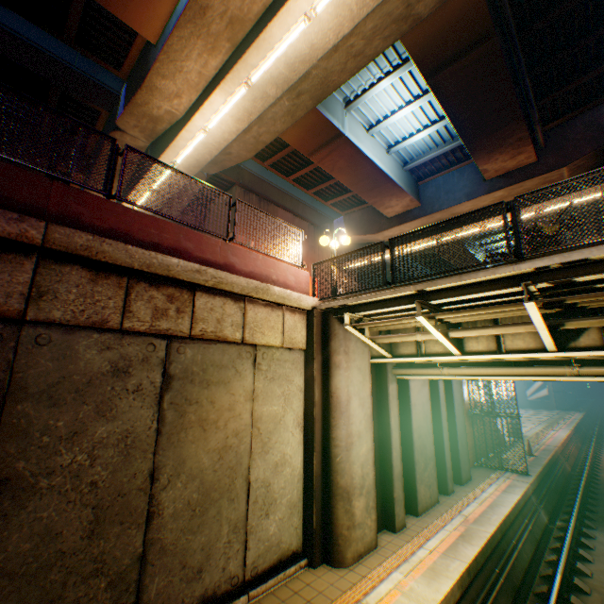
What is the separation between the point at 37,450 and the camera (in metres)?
4.09

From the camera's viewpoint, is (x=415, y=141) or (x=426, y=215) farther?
(x=426, y=215)

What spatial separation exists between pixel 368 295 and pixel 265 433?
13.0 feet

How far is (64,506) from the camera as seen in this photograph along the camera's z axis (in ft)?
13.8

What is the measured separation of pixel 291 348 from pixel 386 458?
4517 mm

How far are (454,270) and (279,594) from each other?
7263 mm

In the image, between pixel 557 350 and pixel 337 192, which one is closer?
pixel 557 350

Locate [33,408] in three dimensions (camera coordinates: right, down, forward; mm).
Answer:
(-3667, 1450, 4125)

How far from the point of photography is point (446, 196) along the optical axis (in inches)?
647

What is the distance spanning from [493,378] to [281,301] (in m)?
6.00

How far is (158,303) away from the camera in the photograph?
18.0 ft

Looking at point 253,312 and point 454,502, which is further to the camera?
point 454,502

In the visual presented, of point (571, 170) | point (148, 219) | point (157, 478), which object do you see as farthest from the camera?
point (571, 170)

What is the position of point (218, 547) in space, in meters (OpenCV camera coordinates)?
(-1.55, 4.57, 5.62)

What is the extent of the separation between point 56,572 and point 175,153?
1214 cm

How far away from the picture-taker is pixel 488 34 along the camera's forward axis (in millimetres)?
8805

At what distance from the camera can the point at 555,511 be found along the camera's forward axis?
13.2m

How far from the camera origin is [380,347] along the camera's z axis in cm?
852

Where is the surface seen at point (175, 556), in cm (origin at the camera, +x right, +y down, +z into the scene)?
(-213, 427, 507)

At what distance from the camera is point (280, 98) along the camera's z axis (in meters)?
9.98

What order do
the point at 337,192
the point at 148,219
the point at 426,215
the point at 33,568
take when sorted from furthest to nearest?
the point at 337,192 > the point at 426,215 > the point at 148,219 > the point at 33,568

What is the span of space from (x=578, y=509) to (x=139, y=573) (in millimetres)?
16688

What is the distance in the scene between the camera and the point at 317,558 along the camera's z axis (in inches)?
270
